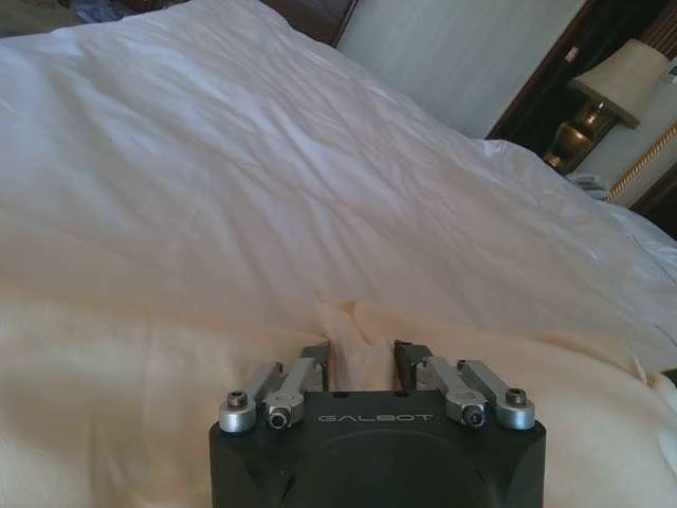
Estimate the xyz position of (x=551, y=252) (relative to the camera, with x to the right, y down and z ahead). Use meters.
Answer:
(0.387, -0.014, 0.764)

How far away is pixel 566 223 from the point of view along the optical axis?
1058 millimetres

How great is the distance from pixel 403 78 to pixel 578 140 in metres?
1.559

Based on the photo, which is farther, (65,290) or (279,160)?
(279,160)

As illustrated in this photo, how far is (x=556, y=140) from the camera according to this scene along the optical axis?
2.423 m

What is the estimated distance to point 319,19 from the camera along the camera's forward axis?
8.796 ft

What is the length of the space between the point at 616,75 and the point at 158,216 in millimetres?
2583

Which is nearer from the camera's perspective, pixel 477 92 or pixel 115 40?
pixel 115 40

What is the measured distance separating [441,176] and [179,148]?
0.551 meters

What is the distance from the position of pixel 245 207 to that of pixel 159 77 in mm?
242

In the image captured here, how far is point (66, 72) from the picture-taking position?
14.10 inches

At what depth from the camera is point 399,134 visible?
913 mm

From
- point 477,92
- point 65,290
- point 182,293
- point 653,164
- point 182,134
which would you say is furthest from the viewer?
point 477,92

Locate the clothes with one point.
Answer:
[355, 343]

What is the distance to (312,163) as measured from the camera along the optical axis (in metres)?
0.508

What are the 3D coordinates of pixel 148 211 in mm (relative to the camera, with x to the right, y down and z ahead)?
(-128, -33, 277)

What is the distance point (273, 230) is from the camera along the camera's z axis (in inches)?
13.74

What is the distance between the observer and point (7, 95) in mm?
288
